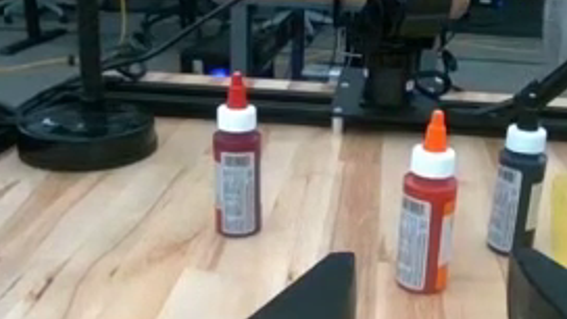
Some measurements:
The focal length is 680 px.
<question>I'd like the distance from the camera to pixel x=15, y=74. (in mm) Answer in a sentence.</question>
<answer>From the viewpoint of this photo, pixel x=15, y=74 is 3472 millimetres away.</answer>
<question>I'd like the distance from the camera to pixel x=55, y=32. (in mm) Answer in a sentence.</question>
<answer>From the viewpoint of this photo, pixel x=55, y=32 is 4182 millimetres away.</answer>
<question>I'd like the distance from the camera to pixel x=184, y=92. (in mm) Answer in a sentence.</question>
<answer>From the viewpoint of this photo, pixel x=184, y=92 is 818 millimetres away.</answer>
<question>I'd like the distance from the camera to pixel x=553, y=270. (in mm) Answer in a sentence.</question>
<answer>From the viewpoint of this photo, pixel x=553, y=270 is 92 millimetres away.</answer>
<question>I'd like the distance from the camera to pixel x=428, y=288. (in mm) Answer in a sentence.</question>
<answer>From the viewpoint of this photo, pixel x=428, y=288 is 438 millimetres away.</answer>
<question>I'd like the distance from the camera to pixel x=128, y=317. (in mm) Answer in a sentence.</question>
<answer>From the viewpoint of this photo, pixel x=128, y=317 is 418 millimetres away.</answer>
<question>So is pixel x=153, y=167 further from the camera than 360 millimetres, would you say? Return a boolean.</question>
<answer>true</answer>
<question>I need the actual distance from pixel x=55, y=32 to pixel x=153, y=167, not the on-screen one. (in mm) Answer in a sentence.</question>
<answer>The estimated distance from pixel x=153, y=167 to pixel x=55, y=32 is 3813 millimetres.</answer>
